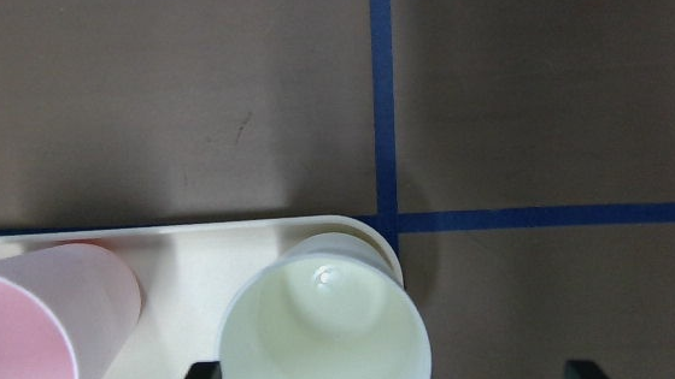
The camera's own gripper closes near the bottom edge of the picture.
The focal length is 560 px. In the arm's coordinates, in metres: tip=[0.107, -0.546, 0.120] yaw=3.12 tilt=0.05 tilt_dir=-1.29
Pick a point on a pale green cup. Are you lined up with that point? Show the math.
Pale green cup: at (327, 363)
Where the gripper would land: (386, 279)
Gap right in the image ≈ -0.029 m
Gap up in the image ≈ -0.041 m
Image right, in the arm's axes = (cos(yaw), sin(yaw)) = (cos(3.12), sin(3.12)) = (-1.000, 0.022)
Image up, in the arm's axes = (-sin(yaw), cos(yaw)) = (-0.022, -1.000)
Move = gap right × image right + gap up × image up = -0.029 × (-1.000, 0.022) + (-0.041) × (-0.022, -1.000) = (0.030, 0.040) m
Target = tip + move = (0.107, -0.546) + (0.030, 0.040) = (0.137, -0.506) m
Distance to move = √(0.030² + 0.040²) = 0.050 m
Lined up (within 0.02 m)? 0.050 ≥ 0.02, so no
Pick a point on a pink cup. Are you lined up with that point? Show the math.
Pink cup: at (28, 350)
Where the gripper would land: (386, 279)
Gap right in the image ≈ -0.166 m
Gap up in the image ≈ -0.029 m
Image right, in the arm's axes = (cos(yaw), sin(yaw)) = (cos(3.12), sin(3.12)) = (-1.000, 0.022)
Image up, in the arm's axes = (-sin(yaw), cos(yaw)) = (-0.022, -1.000)
Move = gap right × image right + gap up × image up = -0.166 × (-1.000, 0.022) + (-0.029) × (-0.022, -1.000) = (0.167, 0.025) m
Target = tip + move = (0.107, -0.546) + (0.167, 0.025) = (0.274, -0.521) m
Distance to move = √(0.167² + 0.025²) = 0.169 m
Lined up (within 0.02 m)? 0.169 ≥ 0.02, so no
